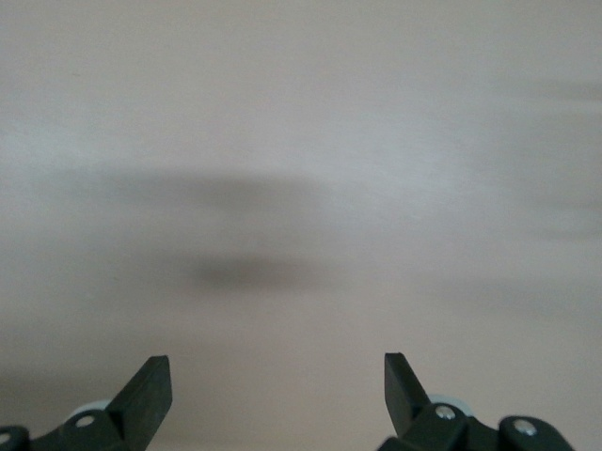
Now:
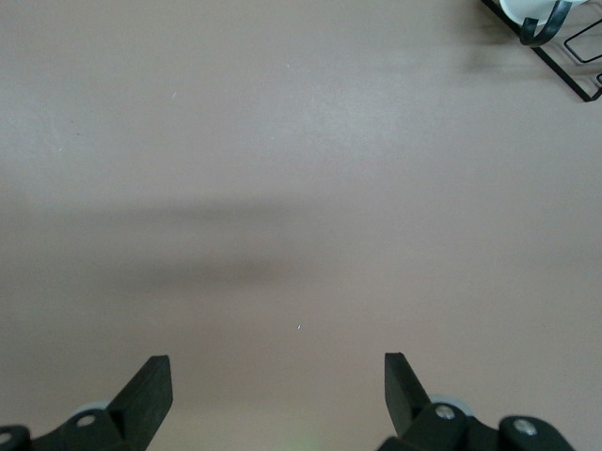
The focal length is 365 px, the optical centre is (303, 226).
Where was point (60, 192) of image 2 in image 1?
[84, 351]
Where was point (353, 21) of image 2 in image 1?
[517, 167]
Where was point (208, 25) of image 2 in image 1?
[315, 155]
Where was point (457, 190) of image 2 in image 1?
out of view
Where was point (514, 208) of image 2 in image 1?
out of view
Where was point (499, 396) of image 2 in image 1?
out of view
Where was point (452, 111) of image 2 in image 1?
out of view
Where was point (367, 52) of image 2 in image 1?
[531, 209]
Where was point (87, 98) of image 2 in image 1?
[138, 234]
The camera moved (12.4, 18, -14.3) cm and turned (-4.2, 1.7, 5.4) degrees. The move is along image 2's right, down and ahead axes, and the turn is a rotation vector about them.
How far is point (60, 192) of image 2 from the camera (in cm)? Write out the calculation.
Match in image 1: (84, 351)
Lens distortion: small
Without the rotation = (84, 351) rotated by (4.2, -1.7, -5.4) degrees = (86, 344)
Parallax in y = 344 − 192 = 152 px
Pixels from centre = 344 − 226 = 118 px
Depth = (focal length × move down − pixels from centre × move ahead) ÷ parallax = (365 × 18 − 118 × (-14.3)) ÷ 152 = (6570 − (-1687.4)) ÷ 152 = 8257.4 ÷ 152 = 54.3 cm
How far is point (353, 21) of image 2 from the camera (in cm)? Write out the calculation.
Match in image 1: (517, 167)
Lens distortion: small
Without the rotation = (517, 167) rotated by (4.2, -1.7, -5.4) degrees = (498, 121)
Parallax in x = 498 − 353 = 145 px
Pixels from centre = 498 − 303 = 195 px
Depth = (focal length × move right − pixels from centre × move ahead) ÷ parallax = (365 × 12.4 − 195 × (-14.3)) ÷ 145 = (4526 − (-2788.5)) ÷ 145 = 7314.5 ÷ 145 = 50.4 cm
